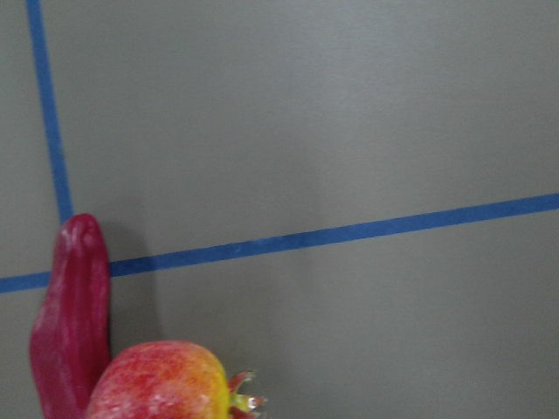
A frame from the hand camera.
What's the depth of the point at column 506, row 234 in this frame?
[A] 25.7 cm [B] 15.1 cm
[A]
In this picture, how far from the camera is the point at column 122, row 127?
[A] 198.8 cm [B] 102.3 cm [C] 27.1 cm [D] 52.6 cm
[C]
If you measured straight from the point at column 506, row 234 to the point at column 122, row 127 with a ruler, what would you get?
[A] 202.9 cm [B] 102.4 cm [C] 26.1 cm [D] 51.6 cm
[C]
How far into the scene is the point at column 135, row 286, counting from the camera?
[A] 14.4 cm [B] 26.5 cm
[B]
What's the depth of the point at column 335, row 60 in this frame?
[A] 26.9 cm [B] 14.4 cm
[A]
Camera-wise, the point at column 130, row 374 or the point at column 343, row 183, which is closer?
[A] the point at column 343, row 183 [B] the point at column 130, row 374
[B]
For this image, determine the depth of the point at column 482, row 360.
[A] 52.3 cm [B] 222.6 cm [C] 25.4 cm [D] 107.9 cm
[C]
